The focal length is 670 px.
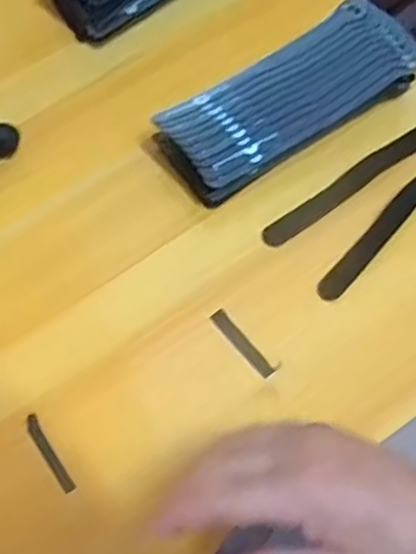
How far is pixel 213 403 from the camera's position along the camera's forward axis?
1.541 feet

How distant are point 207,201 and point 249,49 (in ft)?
0.733

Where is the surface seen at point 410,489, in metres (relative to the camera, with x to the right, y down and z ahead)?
(0.096, 0.100, 0.308)

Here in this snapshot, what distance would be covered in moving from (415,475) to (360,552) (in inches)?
1.86

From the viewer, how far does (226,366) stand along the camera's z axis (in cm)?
48.0

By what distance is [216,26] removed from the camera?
2.247 ft

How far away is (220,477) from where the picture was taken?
0.318 metres

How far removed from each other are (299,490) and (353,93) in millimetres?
351

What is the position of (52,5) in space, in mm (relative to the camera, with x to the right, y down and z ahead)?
(-139, -238, 639)

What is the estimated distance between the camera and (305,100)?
1.785 feet

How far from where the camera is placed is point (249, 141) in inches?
20.72

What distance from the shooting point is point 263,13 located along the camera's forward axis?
677mm

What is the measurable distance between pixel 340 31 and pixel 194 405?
0.314 m

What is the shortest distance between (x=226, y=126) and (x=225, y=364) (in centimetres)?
17.9

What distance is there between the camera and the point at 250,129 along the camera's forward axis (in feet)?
1.741

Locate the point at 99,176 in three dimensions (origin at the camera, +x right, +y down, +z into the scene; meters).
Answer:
(-0.107, -0.096, 0.684)

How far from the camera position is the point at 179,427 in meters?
0.468
